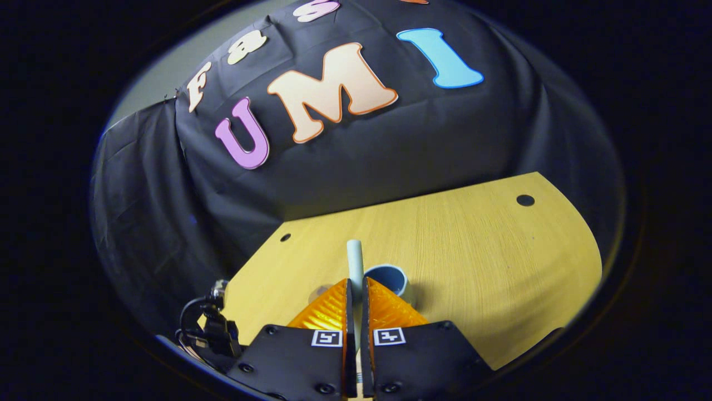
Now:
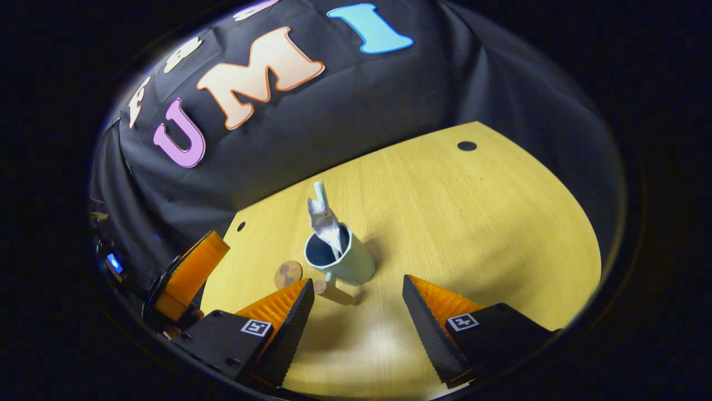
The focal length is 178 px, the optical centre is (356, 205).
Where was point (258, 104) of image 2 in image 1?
[328, 123]
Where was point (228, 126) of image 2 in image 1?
[296, 138]
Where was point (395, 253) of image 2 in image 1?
[438, 298]
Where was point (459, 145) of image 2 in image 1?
[518, 198]
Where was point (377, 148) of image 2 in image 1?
[438, 189]
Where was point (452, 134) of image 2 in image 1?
[512, 185]
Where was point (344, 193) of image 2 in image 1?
[398, 231]
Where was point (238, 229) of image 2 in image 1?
[281, 239]
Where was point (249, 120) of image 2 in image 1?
[317, 137]
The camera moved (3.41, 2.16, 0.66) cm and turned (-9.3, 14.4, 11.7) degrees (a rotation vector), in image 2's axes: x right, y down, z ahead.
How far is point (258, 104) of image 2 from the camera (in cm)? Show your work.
Match in image 1: (328, 123)
Lens distortion: too large to triangulate
Depth by eye ≈ 40.6 cm
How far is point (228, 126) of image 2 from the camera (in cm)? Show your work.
Match in image 1: (296, 138)
Lens distortion: too large to triangulate
Depth by eye ≈ 41.7 cm
